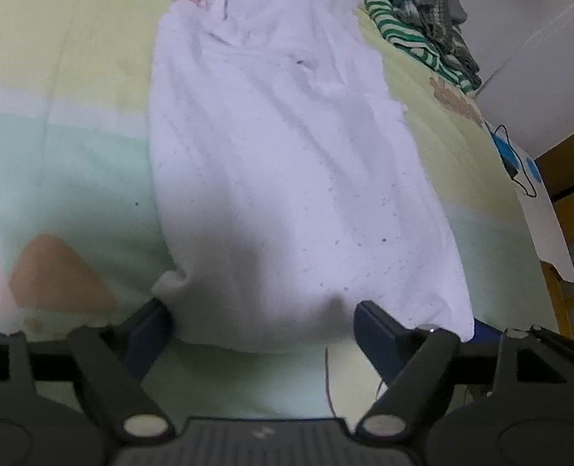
Could you estimate how far the surface at (277, 291) is from the camera? I need it in centimetres. Return JSON.
Answer: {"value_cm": 17.1}
What's the range from the camera to the surface at (502, 33)? I need it in centimetres. Return JSON.
Answer: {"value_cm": 79.5}
the camera and the surface at (233, 31) less than 50cm apart? Return JSON.
Answer: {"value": true}
Identify the one closer to the camera: the surface at (65, 227) or the surface at (442, 194). Return JSON.
Answer: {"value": "surface at (65, 227)"}
how far away is the surface at (573, 114) from the camera in this shot
I need it in centimetres. Return JSON.
Answer: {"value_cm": 111.2}
